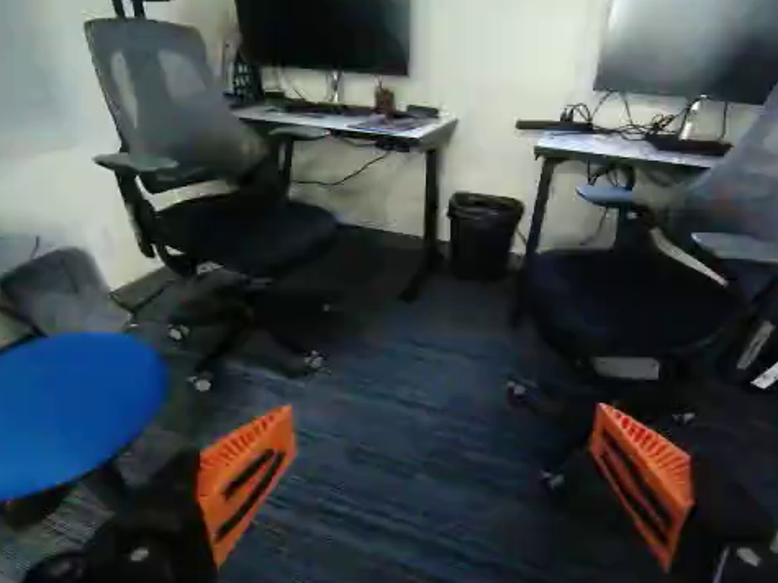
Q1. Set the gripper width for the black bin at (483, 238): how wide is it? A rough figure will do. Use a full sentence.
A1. Width-wise, the black bin at (483, 238) comes in at 0.3 m.

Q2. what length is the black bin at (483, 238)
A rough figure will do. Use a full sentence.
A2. Along its longest axis, the black bin at (483, 238) measures 0.5 m.

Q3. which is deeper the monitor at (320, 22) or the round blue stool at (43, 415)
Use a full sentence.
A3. Looking at the monitor at (320, 22) and the round blue stool at (43, 415), the one further back is the monitor.

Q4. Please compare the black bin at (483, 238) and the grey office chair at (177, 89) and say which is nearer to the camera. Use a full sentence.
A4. Of the grey office chair at (177, 89) and the black bin at (483, 238), the one nearer the lens is the grey office chair.

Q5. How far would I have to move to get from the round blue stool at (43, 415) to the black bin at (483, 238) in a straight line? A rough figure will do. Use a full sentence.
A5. Measured in 3D, the distance from the round blue stool at (43, 415) to the black bin at (483, 238) is 1.8 m.

